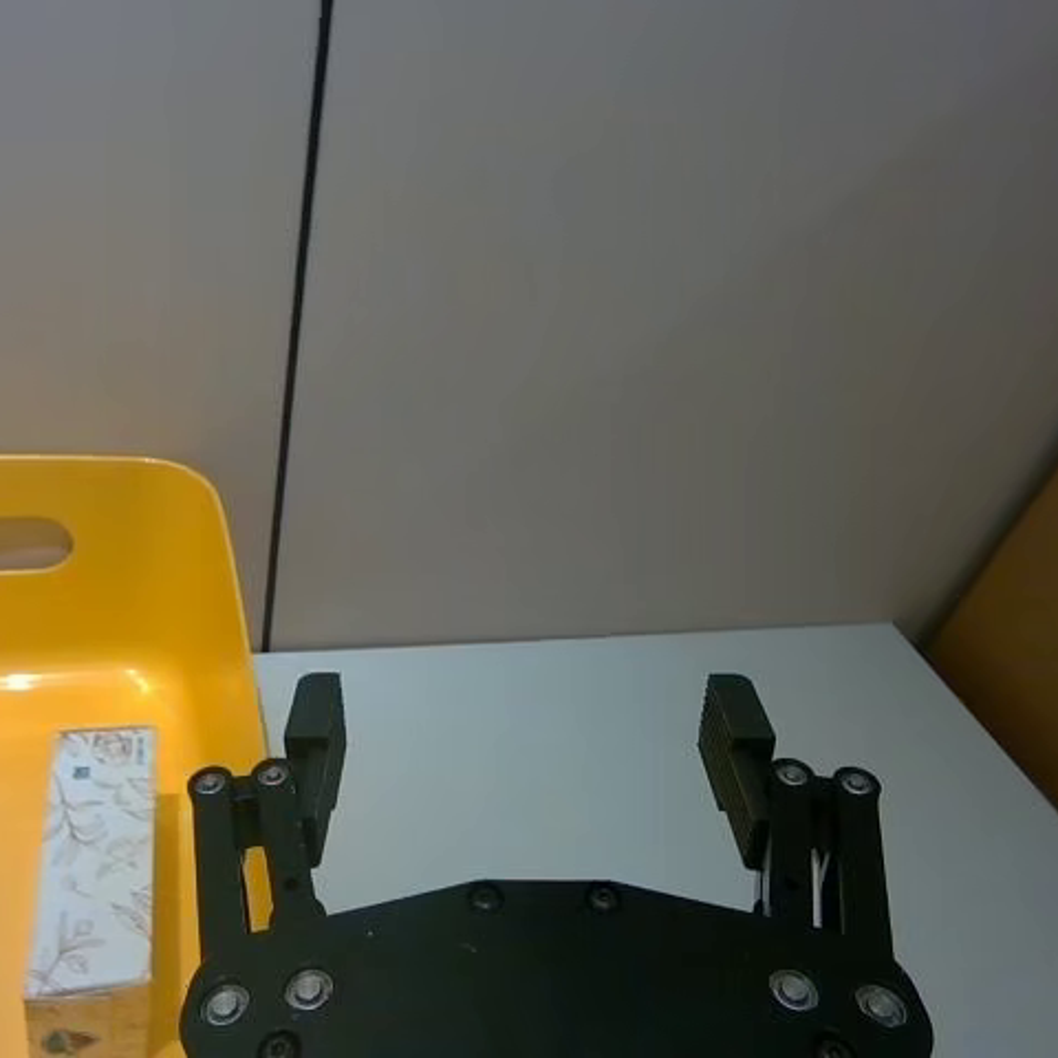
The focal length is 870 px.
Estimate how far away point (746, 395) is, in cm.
42.8
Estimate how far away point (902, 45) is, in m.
0.334
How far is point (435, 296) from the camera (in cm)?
35.4
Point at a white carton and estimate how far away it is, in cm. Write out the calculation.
Location: (89, 948)
Edges: (38, 891), (150, 893)
Span in the image = √((150 - 38)² + (893 - 891)²) = 112 px
True span ≈ 3.4 cm
Depth = focal length · true span / span in the image = 870 · 3.4 / 112 = 26.4 cm
